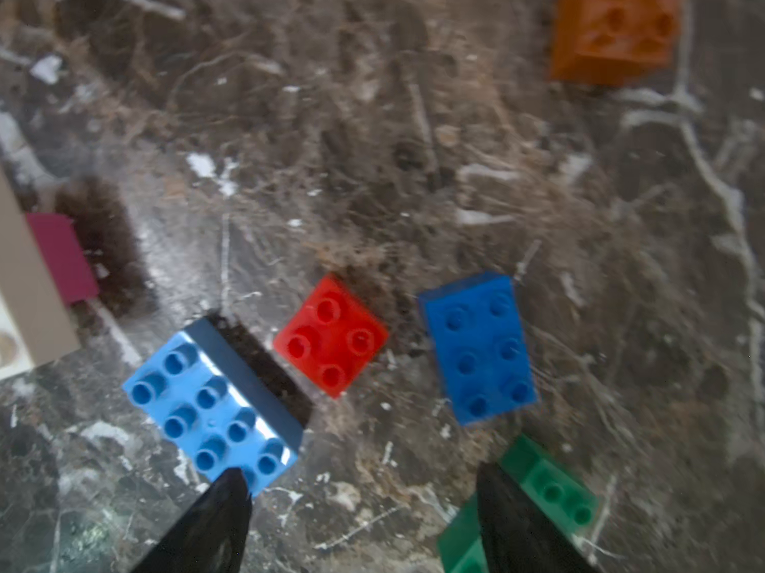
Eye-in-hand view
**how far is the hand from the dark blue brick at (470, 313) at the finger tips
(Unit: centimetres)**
about 6.6 cm

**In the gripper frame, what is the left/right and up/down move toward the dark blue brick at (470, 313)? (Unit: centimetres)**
3.9 cm to the right; 2.4 cm up

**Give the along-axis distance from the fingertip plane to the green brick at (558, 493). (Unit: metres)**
about 0.026 m

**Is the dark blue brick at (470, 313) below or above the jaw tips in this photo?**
above

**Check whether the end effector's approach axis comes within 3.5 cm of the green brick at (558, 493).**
no

